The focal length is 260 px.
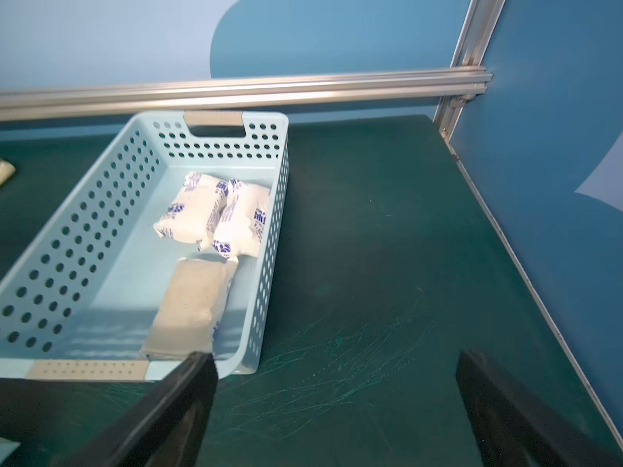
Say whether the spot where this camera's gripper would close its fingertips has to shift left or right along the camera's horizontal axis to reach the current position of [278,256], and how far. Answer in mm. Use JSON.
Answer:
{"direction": "left", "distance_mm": 48}

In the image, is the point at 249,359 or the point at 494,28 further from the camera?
the point at 494,28

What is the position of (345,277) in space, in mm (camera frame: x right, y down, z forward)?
(42, 48, 314)

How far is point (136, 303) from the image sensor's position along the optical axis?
31.1cm

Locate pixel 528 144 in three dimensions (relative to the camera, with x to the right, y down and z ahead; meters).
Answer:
(0.272, -0.103, 0.302)

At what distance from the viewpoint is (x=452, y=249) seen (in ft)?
1.079

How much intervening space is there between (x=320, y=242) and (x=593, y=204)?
11.27 inches

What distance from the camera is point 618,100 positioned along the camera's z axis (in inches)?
8.08

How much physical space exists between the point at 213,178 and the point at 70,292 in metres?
0.184

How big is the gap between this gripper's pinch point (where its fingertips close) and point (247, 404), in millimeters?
193

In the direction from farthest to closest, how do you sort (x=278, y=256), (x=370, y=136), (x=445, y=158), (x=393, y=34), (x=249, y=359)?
(x=370, y=136) > (x=445, y=158) > (x=393, y=34) > (x=278, y=256) > (x=249, y=359)

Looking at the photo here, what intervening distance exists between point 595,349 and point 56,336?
0.529 meters

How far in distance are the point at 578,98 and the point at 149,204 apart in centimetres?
52.5

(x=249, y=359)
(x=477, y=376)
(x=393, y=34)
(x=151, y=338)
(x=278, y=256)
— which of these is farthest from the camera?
(x=393, y=34)

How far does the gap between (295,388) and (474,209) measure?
322 millimetres

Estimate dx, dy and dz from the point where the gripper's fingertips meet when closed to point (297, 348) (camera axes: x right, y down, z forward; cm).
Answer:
(-2.1, 6.2, 17.7)

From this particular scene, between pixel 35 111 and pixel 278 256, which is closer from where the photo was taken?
pixel 278 256

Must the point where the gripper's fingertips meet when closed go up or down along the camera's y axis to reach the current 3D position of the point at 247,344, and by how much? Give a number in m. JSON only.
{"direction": "down", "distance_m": 0.030}

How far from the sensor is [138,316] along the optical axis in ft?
0.991

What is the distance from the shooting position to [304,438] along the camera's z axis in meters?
0.233

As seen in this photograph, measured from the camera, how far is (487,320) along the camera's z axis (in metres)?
0.279

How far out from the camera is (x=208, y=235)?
33.1 cm

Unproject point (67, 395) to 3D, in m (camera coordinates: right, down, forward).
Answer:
(-0.221, 0.137, 0.264)

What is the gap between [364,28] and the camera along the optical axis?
14.90 inches

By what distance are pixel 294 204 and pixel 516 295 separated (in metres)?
0.298

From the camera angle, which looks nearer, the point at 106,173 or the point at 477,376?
the point at 477,376

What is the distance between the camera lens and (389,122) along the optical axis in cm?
49.0
